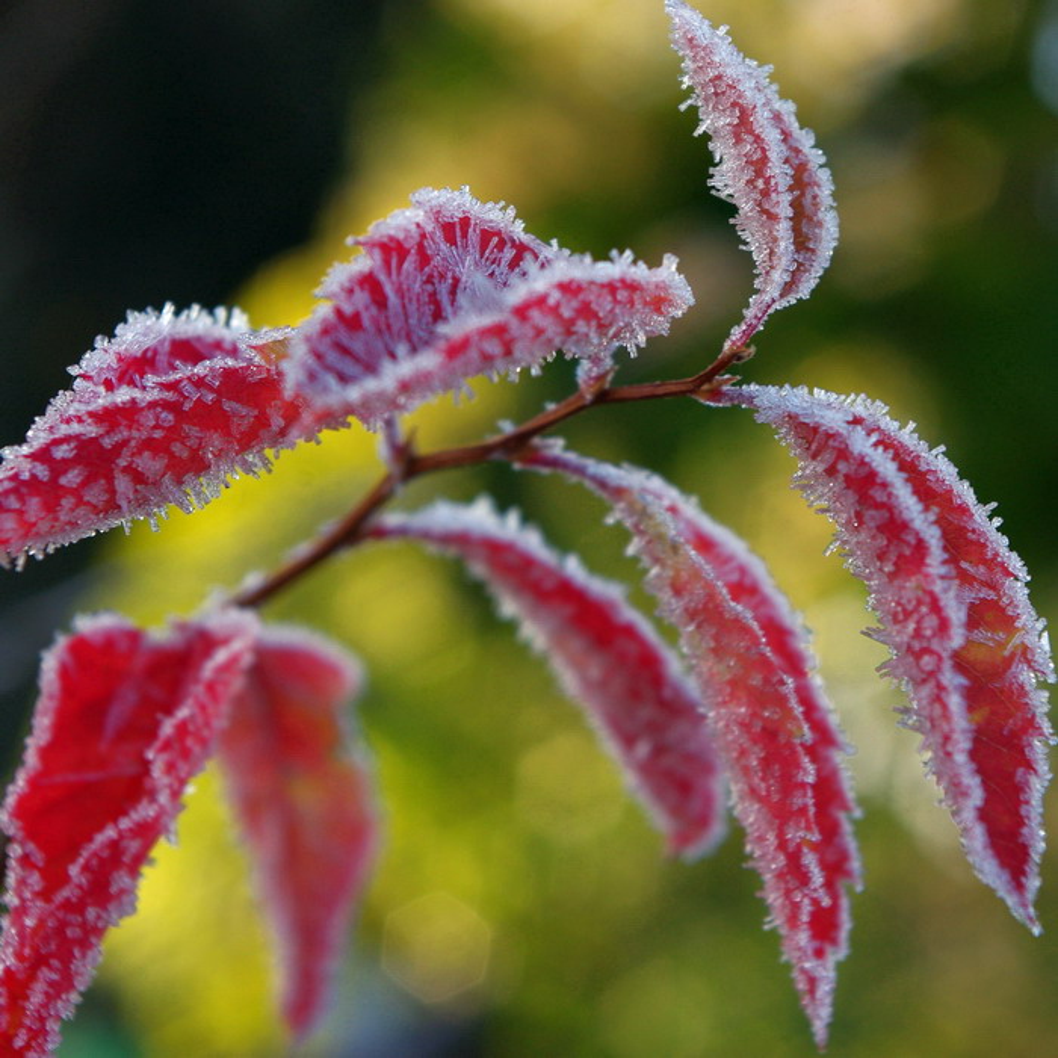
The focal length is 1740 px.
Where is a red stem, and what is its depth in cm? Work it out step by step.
Location: (469, 460)
Edge pixels: (228, 600), (745, 351)
Span in pixels = √((745 - 228)² + (600 - 351)²) = 574 px
True span ≈ 4.4 cm
Depth = focal length · true span / span in pixels = 1740 · 4.4 / 574 = 13.3 cm
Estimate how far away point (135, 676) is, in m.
0.14
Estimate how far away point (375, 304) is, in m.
0.10
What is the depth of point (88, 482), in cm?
10.4
